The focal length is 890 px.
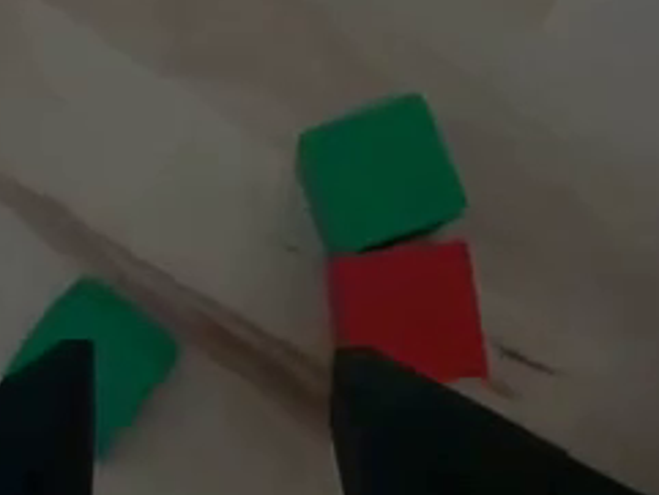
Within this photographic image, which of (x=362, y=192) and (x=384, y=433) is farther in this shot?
(x=362, y=192)

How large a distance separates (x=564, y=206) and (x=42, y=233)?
134 millimetres

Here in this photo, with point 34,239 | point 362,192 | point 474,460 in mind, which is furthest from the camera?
point 34,239

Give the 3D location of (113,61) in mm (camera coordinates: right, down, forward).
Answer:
(-58, -50, 235)

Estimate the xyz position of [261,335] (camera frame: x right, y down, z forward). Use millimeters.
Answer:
(-18, 22, 231)

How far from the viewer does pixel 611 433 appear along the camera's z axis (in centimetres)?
23.6

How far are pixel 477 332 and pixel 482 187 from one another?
0.05m

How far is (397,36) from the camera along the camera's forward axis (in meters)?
0.24

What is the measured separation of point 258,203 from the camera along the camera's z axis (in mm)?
235

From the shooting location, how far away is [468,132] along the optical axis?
9.48 inches

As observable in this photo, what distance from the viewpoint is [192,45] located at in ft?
0.78

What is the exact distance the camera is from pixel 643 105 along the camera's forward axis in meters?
0.24

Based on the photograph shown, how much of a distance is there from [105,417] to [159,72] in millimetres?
92

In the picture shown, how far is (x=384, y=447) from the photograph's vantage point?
0.09 m

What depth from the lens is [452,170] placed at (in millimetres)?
209

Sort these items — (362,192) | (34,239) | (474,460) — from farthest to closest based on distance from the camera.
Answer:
(34,239) > (362,192) > (474,460)

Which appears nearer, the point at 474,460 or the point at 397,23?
the point at 474,460

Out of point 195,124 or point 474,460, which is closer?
point 474,460

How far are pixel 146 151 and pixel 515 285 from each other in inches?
3.93

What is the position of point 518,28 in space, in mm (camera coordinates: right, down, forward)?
(47, -57, 245)

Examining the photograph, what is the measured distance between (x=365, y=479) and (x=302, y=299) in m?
0.14

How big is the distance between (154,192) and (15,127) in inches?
1.68

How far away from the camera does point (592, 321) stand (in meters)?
0.24
